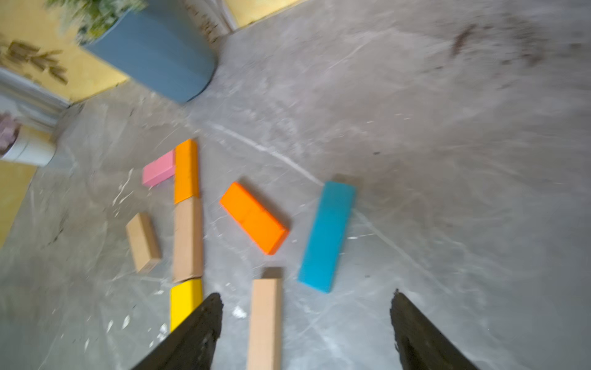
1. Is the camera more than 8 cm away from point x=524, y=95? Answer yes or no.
Yes
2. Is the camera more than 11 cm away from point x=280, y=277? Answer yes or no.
Yes
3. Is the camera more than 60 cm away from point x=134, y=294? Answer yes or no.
No
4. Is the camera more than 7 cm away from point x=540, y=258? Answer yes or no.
Yes
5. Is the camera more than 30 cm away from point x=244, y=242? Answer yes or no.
No
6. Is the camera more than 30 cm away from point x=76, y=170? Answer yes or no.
Yes
